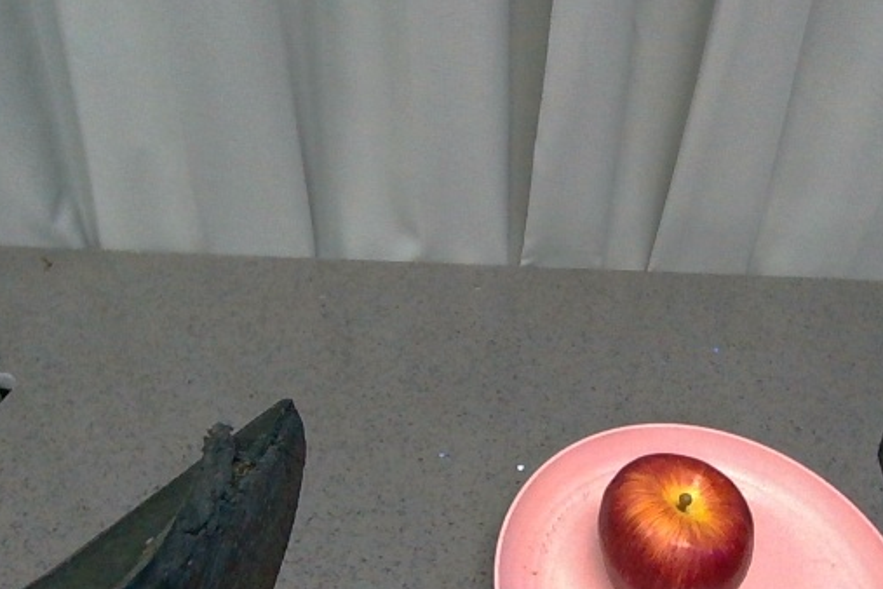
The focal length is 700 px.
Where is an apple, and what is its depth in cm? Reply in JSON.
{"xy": [673, 514], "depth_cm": 34.6}
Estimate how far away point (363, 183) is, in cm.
64.7
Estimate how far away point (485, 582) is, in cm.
39.1
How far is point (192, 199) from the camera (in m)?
0.645
